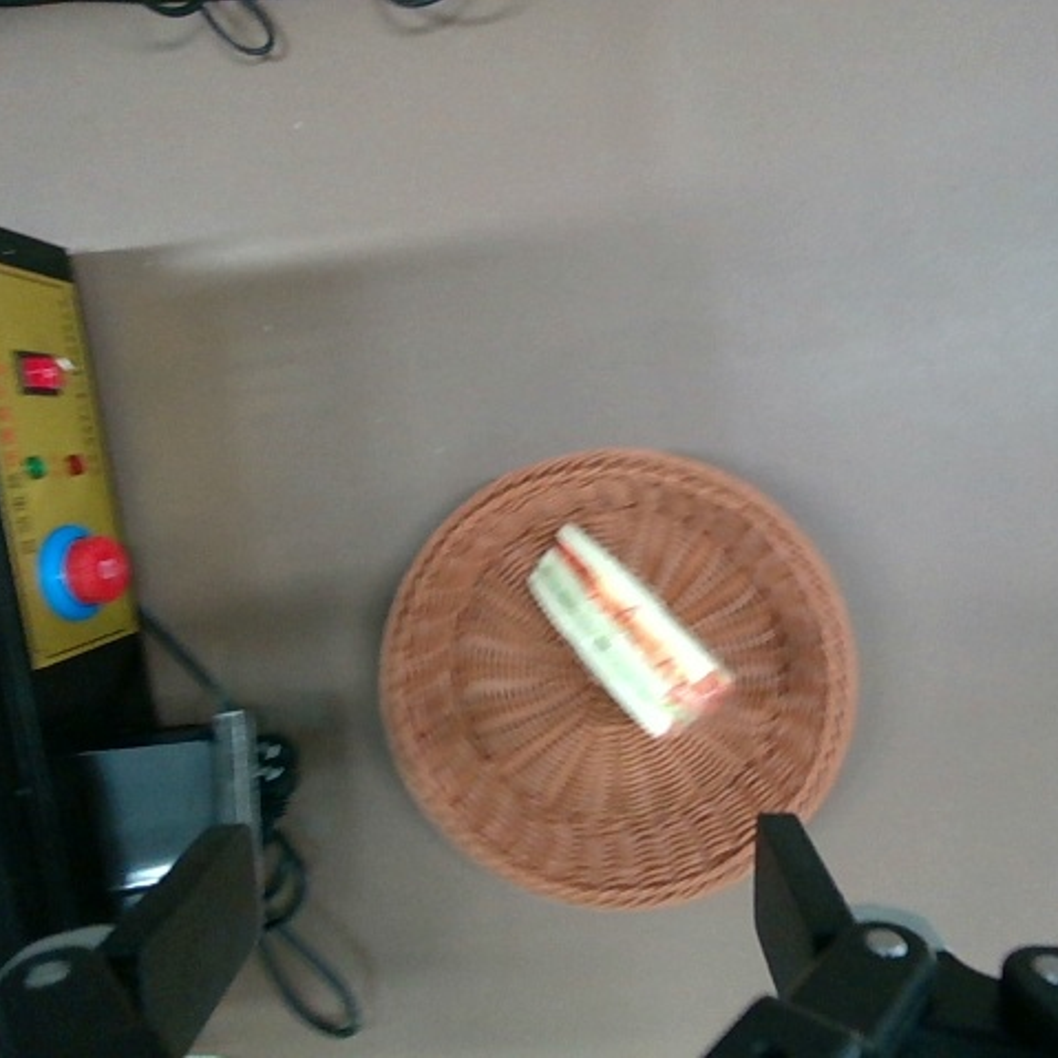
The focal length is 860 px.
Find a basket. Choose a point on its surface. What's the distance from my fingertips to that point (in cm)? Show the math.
Where the fingertips would meet: at (561, 813), depth ≈ 16.3 cm
Basket: at (597, 813), depth ≈ 57.2 cm
Ahead = object depth - fingertip depth = 57.2 - 16.3 = 40.9 cm
Right of the fingertips ≈ -0.6 cm
Down from the fingertips ≈ 13.1 cm
Straight-line distance = √(ahead² + right² + down²) = √(40.9² + (-0.6)² + 13.1²) = 43.0 cm
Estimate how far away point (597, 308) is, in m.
0.56
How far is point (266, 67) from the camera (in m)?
0.55
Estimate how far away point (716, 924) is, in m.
0.60
